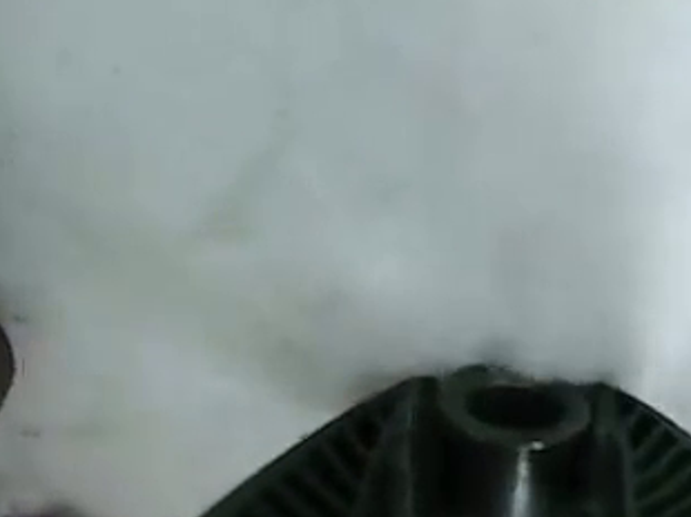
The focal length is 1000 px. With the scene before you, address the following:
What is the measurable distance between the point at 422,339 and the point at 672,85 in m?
0.042

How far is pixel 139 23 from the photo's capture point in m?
0.109

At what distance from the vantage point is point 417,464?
0.119 meters

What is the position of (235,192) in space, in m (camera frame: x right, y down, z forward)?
(-0.012, -0.007, 0.116)

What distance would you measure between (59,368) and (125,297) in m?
0.014

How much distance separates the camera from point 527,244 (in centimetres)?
11.3

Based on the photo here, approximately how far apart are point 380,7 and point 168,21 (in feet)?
0.072

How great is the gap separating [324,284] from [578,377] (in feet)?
0.107

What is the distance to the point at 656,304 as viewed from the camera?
11.3 centimetres

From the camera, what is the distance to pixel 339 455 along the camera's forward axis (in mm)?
114

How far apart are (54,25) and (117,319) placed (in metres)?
0.035

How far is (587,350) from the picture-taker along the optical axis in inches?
4.63

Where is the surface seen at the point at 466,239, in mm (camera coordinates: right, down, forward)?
(14, -2, 113)

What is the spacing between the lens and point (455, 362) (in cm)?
12.1

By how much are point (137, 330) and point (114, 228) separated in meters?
0.014

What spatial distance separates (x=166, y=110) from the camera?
0.113 m

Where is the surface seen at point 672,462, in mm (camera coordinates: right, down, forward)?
(35, 22, 105)

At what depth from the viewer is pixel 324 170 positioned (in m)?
0.113
